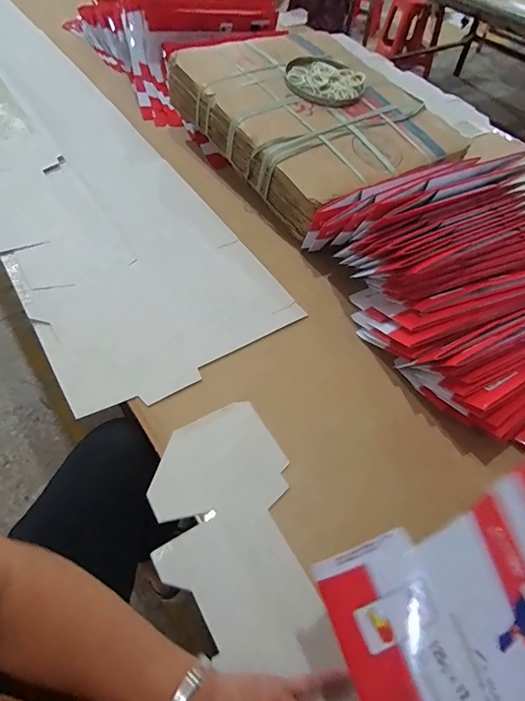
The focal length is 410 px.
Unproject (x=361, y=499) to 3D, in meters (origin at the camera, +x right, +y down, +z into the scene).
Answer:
(0.148, 0.222, 0.610)

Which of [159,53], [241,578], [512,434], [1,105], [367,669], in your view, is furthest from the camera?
[159,53]

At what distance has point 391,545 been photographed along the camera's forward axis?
34.2 cm

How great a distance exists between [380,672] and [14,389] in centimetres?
129.0

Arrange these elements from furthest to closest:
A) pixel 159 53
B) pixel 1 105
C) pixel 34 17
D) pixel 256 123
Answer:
pixel 34 17
pixel 159 53
pixel 1 105
pixel 256 123

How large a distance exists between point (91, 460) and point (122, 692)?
0.861ft

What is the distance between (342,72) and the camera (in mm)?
878

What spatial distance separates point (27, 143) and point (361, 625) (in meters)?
1.01

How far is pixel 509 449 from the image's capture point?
21.24 inches

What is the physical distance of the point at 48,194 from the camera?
0.77 metres

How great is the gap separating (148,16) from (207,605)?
1.18m

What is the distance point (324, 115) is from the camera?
79.8 cm

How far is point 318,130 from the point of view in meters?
0.77

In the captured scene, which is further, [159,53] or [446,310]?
[159,53]

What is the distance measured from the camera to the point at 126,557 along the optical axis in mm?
472

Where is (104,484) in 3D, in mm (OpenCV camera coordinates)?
(-194, 165, 501)

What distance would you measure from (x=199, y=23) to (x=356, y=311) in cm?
85.4

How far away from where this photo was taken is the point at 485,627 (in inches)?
13.56

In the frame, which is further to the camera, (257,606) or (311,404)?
(311,404)

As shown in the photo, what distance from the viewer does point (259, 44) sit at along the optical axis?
0.91 m

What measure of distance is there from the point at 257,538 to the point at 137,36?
1.18m

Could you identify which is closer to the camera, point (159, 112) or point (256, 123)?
point (256, 123)

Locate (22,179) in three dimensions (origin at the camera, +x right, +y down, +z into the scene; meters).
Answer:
(-0.457, -0.325, 0.777)
